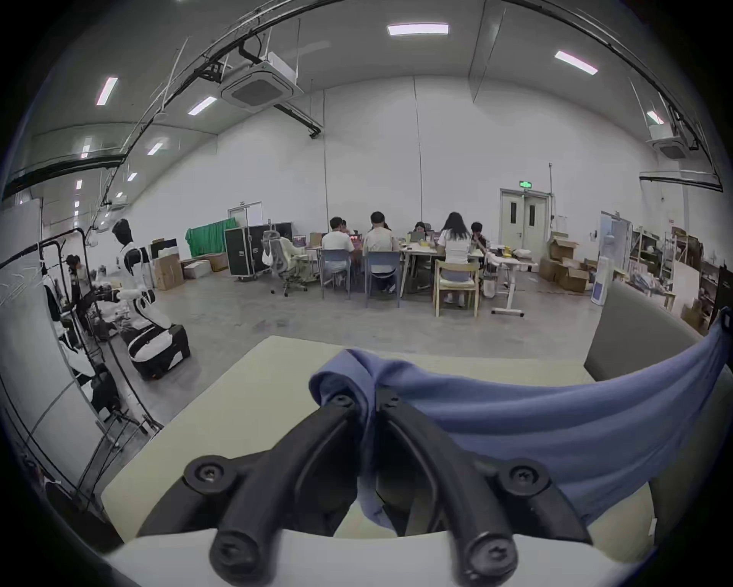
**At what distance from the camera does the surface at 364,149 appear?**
4.86 meters, roughly.

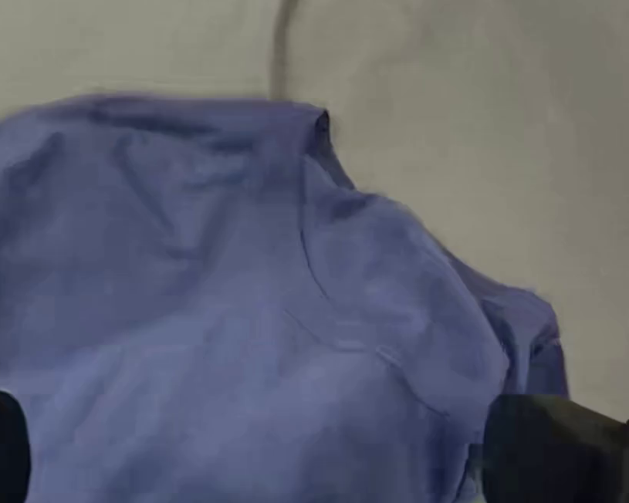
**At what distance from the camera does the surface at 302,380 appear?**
0.19 meters, roughly.

